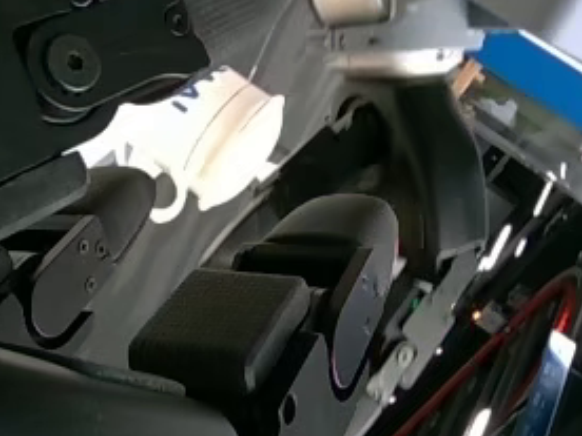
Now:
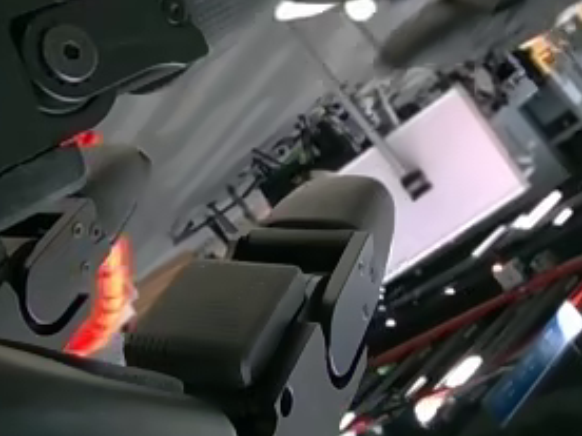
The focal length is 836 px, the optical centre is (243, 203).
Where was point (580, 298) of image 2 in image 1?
[564, 322]
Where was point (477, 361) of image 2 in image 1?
[488, 413]
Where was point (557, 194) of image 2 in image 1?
[508, 228]
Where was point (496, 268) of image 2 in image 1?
[476, 316]
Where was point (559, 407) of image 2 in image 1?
out of view
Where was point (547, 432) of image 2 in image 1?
out of view
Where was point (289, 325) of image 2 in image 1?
on the gripper
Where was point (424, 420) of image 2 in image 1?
out of view
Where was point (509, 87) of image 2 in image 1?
hidden
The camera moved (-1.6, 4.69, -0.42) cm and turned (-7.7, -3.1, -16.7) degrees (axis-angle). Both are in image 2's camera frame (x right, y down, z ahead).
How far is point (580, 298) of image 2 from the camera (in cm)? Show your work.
In image 1: (564, 322)
Lens distortion: small
Without the rotation = (564, 322) rotated by (7.7, 3.1, 16.7) degrees = (578, 306)
Disparity in y = 306 - 298 = 8 px, too small to triangulate
Depth by eye ≈ 472.2 cm
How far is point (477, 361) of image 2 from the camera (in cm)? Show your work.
In image 1: (488, 413)
Lens distortion: small
Without the rotation = (488, 413) rotated by (7.7, 3.1, 16.7) degrees = (475, 367)
Disparity in y = 367 - 361 = 6 px, too small to triangulate
Depth by eye ≈ 480.2 cm
